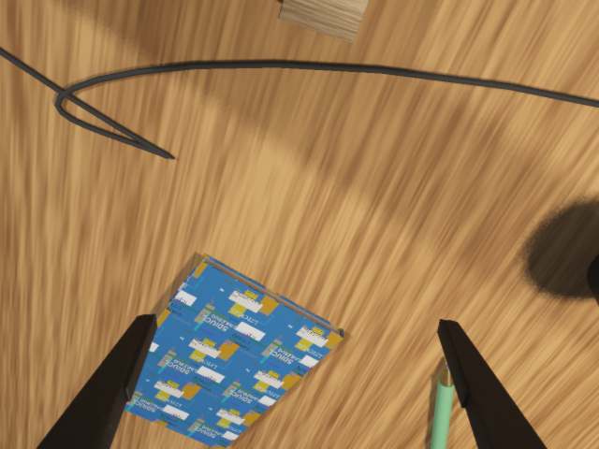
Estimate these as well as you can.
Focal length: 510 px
To reach point <511, 151>, the hand has to go right.
Between the book and the marker, the end-of-arm tool is nearest to the book.
The approach-axis offset between the TCP and point <598, 179> is eight inches.
In the tool frame, the up-or-down offset from the tool line to point <403, 369> is ten inches down.
